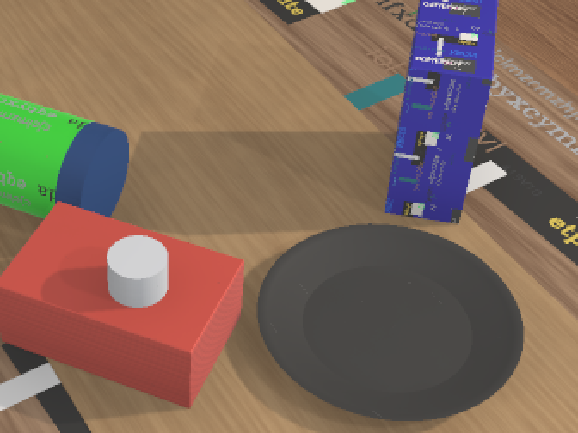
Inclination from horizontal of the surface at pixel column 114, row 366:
90°
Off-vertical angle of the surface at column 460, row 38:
90°
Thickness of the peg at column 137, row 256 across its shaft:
2.9 cm
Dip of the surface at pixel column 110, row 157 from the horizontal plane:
90°
